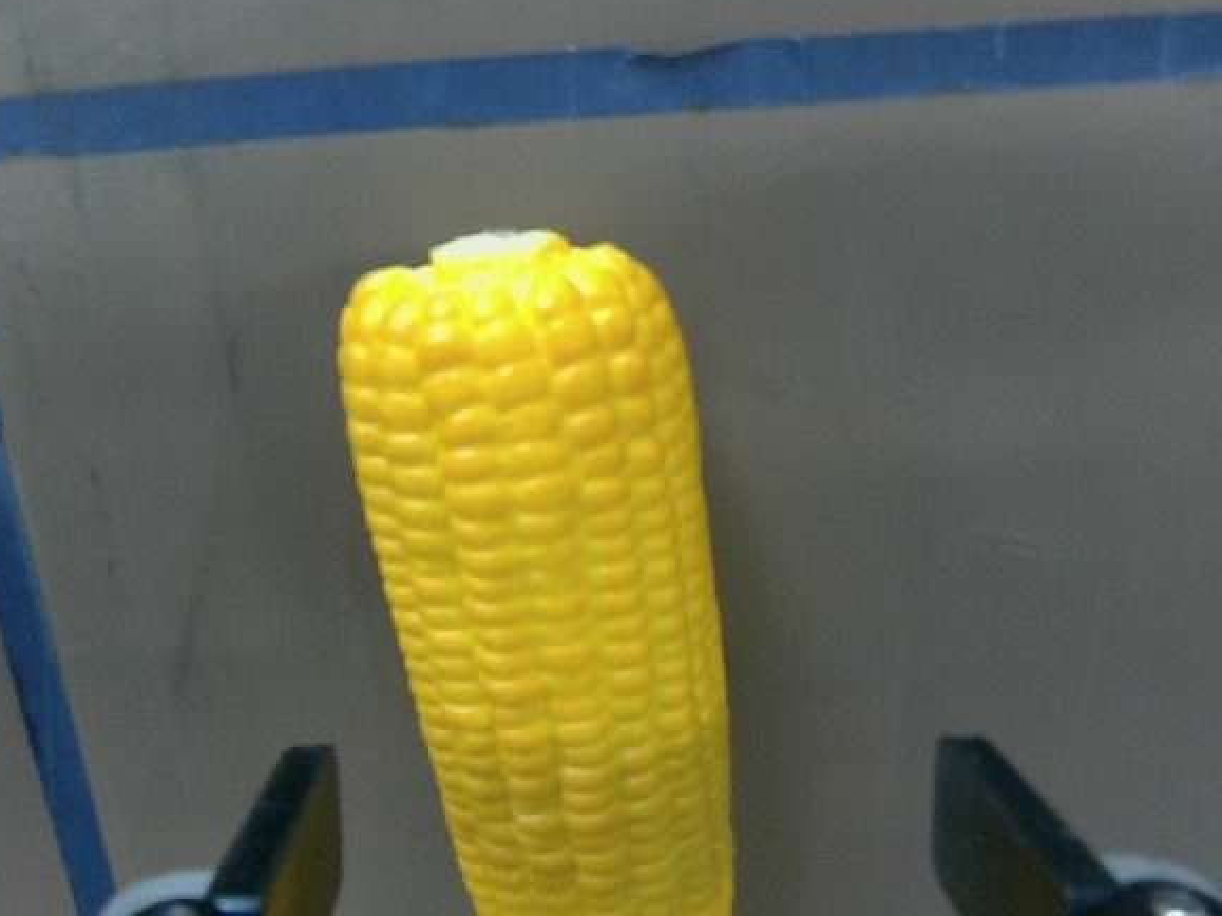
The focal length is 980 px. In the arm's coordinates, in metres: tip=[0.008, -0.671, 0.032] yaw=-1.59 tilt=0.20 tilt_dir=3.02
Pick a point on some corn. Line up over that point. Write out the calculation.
Corn: at (516, 387)
Where the gripper would land: (627, 763)
Gap right in the picture ≈ -0.015 m
Gap up in the picture ≈ 0.070 m
Picture right, in the arm's axes = (cos(yaw), sin(yaw)) = (cos(-1.59), sin(-1.59)) = (-0.019, -1.000)
Picture up, in the arm's axes = (-sin(yaw), cos(yaw)) = (1.000, -0.019)
Move = gap right · picture right + gap up · picture up = -0.015 · (-0.019, -1.000) + 0.070 · (1.000, -0.019) = (0.070, 0.014) m
New position = tip + move = (0.008, -0.671) + (0.070, 0.014) = (0.078, -0.657) m
Distance to move = √(0.070² + 0.014²) = 0.071 m
Already lined up (within 0.02 m)? 0.071 ≥ 0.02, so no
